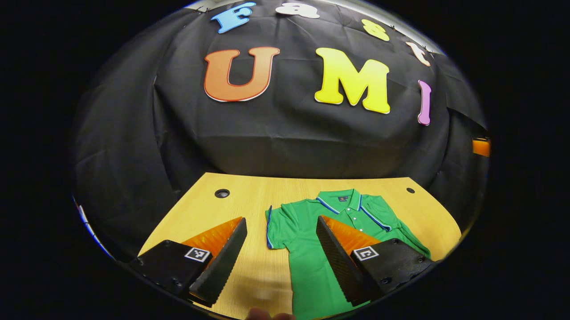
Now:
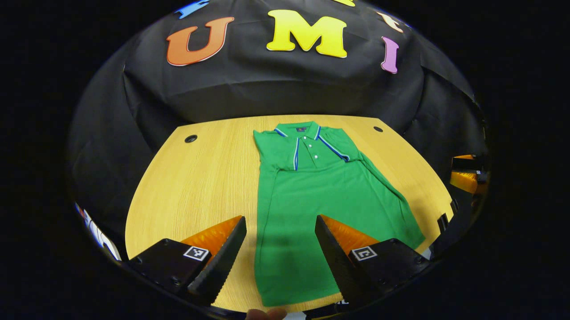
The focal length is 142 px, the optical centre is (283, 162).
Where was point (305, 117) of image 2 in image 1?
[345, 183]
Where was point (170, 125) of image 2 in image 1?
[198, 169]
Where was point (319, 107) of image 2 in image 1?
[359, 171]
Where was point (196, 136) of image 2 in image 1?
[228, 191]
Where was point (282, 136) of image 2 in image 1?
[325, 207]
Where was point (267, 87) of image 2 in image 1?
[311, 147]
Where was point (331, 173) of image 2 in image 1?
hidden
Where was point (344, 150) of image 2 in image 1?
[385, 220]
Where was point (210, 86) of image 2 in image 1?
[250, 136]
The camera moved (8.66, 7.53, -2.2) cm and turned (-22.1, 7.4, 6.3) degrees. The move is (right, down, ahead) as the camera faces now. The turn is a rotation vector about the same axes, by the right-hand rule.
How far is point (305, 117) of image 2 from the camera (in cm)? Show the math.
Same point in image 1: (345, 183)
Lens distortion: too large to triangulate
Depth by eye ≈ 60.6 cm
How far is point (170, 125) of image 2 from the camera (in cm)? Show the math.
Same point in image 1: (198, 169)
Lens distortion: too large to triangulate
Depth by eye ≈ 51.1 cm
